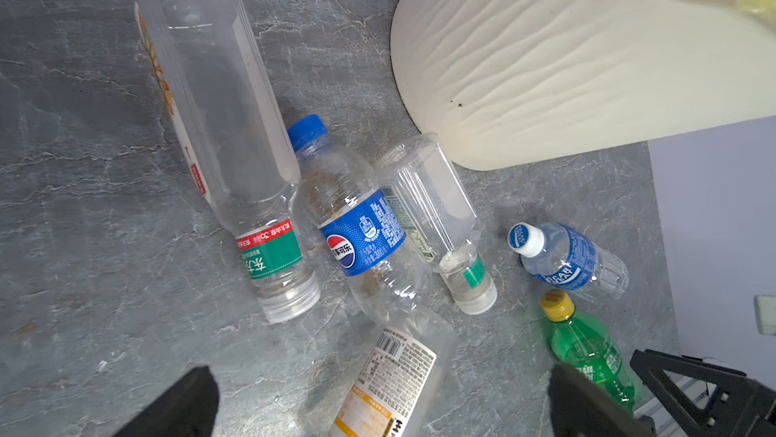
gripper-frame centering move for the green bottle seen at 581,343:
22.6 cm right and 20.9 cm down
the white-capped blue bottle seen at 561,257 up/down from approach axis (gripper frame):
12.2 cm down
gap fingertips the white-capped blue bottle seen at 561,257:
32.0 cm
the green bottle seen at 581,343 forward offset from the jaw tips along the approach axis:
19.6 cm
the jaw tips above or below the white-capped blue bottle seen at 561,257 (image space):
below
